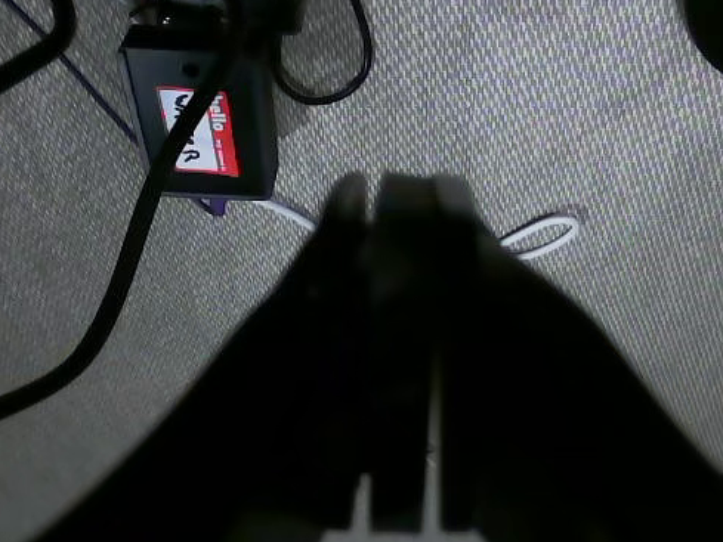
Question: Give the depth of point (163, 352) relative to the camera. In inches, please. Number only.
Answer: 37.2

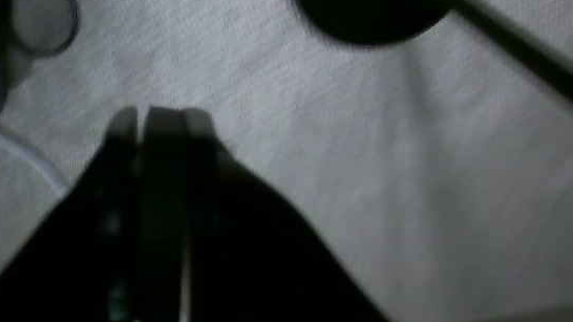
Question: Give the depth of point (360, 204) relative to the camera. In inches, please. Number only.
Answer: 34.9

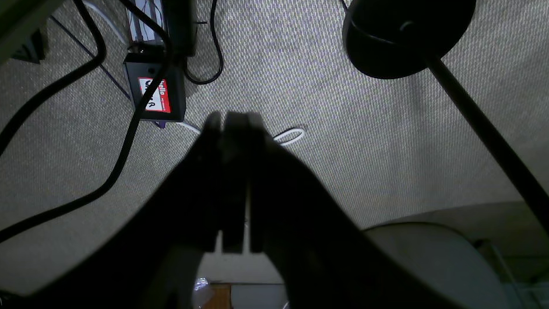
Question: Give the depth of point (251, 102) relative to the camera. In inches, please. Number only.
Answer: 28.3

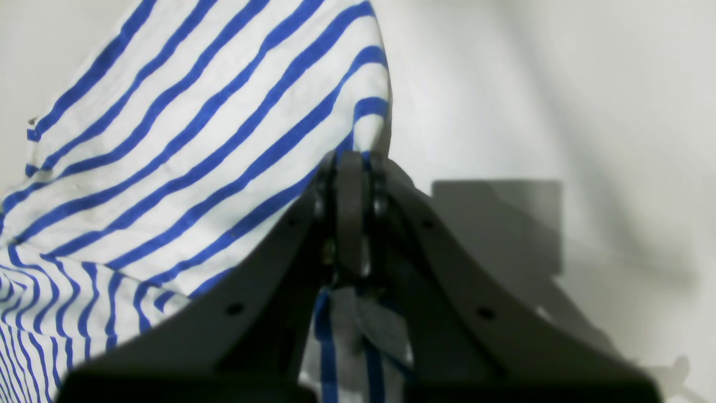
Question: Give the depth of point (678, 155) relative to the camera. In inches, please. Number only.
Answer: 4.3

